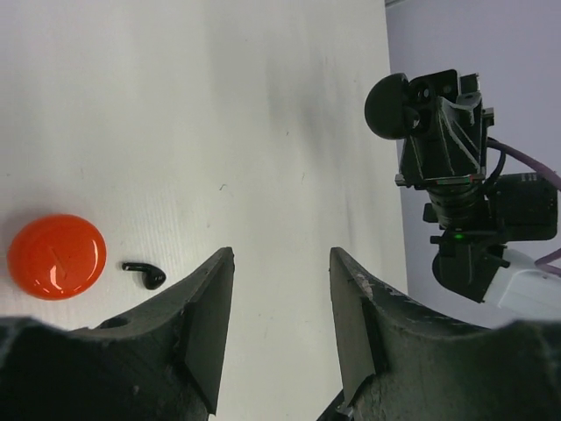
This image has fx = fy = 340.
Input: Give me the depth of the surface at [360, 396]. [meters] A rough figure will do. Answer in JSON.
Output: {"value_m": 0.09}
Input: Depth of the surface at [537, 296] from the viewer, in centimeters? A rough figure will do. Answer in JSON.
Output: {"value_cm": 35}
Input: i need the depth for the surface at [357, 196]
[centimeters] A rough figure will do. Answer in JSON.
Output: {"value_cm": 55}
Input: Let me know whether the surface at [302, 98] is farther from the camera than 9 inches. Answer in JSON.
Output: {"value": true}
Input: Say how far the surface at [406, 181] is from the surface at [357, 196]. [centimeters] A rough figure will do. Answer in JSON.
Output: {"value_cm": 22}
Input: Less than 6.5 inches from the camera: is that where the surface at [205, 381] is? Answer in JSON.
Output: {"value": true}
